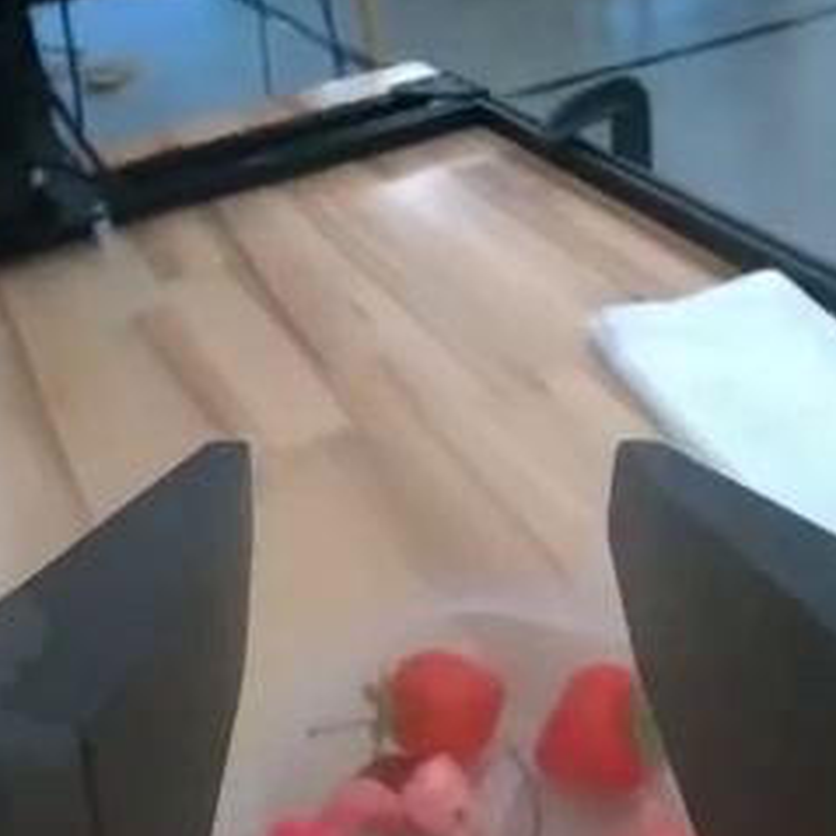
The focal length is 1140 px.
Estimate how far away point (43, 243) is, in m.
0.766
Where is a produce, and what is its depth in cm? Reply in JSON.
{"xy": [438, 704], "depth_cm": 35.8}
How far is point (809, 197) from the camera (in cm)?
247.0
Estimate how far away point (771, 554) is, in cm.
7.9
